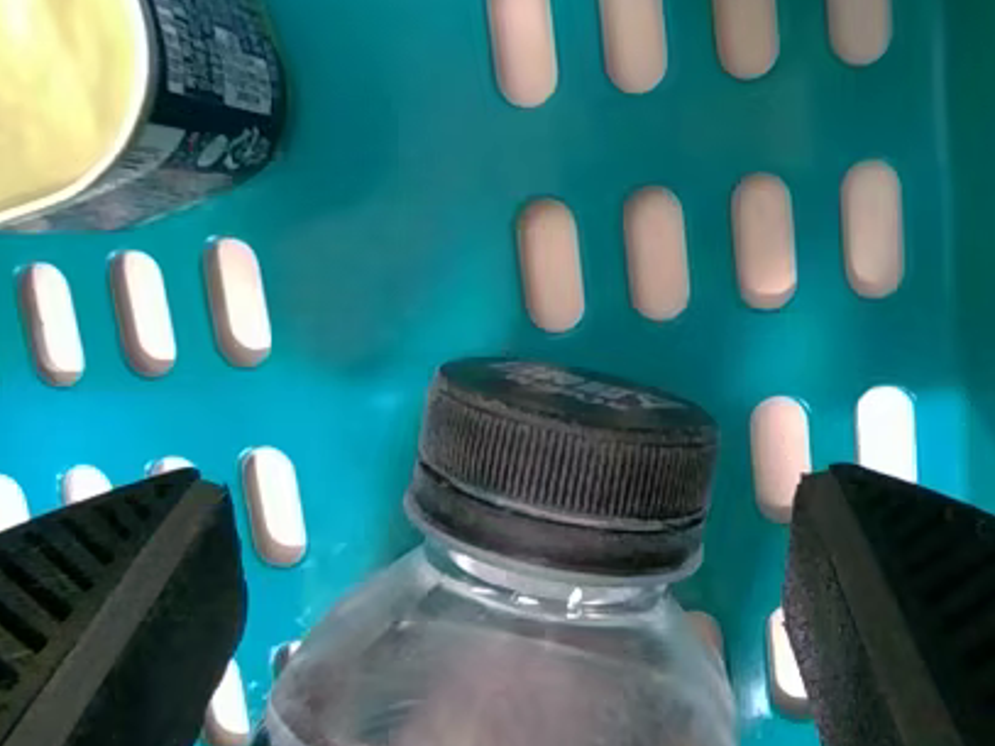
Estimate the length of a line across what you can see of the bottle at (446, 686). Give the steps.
Real size ≈ 6.2 cm
Opposite edges: (277, 686), (727, 686)
Size in the image = 727 - 277 = 450 px
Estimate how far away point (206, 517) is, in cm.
11.0
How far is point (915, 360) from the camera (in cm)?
16.0
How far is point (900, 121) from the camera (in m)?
0.153
